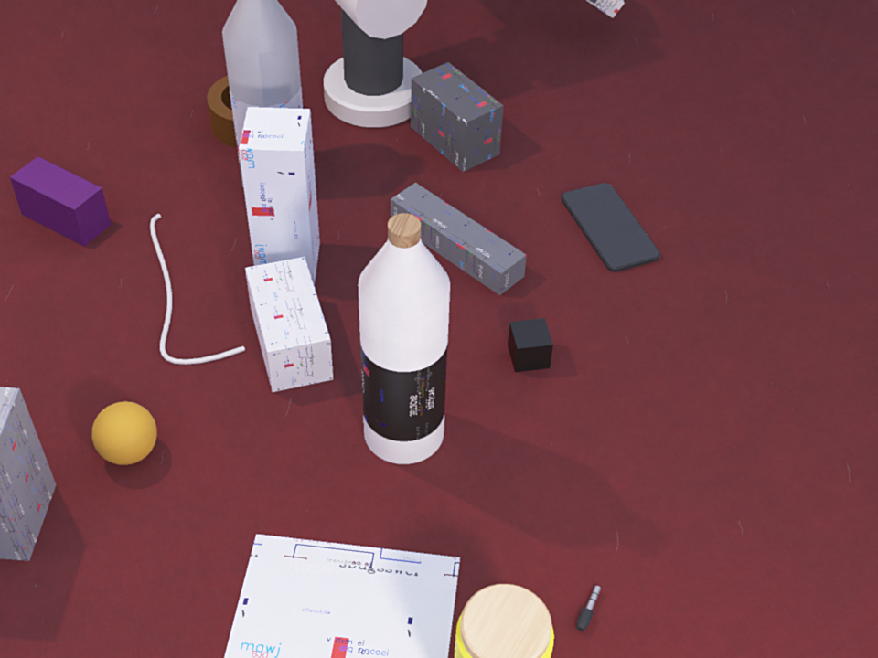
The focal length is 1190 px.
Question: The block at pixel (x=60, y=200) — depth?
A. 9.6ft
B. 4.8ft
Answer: B. 4.8ft

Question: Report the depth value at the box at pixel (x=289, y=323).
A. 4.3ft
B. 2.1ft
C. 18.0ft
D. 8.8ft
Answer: A. 4.3ft

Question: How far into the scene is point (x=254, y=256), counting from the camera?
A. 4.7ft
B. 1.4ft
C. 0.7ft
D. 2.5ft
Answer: A. 4.7ft

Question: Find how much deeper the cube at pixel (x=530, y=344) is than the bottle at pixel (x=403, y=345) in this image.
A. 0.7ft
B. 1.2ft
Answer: A. 0.7ft

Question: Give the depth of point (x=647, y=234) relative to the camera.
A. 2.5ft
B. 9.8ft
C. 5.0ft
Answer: C. 5.0ft

